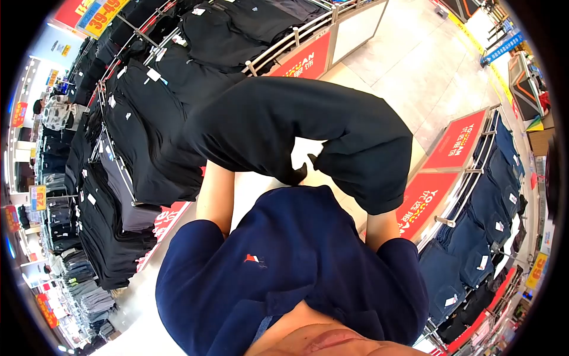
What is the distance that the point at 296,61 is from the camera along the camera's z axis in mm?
880

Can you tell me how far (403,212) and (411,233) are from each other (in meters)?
0.290

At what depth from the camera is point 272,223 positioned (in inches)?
13.55

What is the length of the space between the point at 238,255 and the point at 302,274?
0.334 ft

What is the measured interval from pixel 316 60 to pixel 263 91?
1.047 metres

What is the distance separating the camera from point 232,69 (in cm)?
68.6

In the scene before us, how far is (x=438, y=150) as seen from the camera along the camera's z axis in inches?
43.84

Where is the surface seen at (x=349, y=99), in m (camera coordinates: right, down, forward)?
(0.101, -0.118, 0.242)

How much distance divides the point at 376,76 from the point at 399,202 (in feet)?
5.108

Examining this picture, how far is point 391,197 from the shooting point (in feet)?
1.027

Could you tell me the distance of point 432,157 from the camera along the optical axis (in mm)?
1131

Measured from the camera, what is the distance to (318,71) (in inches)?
45.88

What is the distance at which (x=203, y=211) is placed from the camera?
0.376 m

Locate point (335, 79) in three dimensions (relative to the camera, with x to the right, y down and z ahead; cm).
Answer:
(46.0, -84.9, 134.8)

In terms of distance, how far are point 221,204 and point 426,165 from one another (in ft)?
4.966

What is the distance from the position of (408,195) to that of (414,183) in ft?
0.424

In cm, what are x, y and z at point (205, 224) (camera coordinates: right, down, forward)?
(-15.4, 9.3, 33.9)

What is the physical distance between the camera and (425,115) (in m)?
1.266
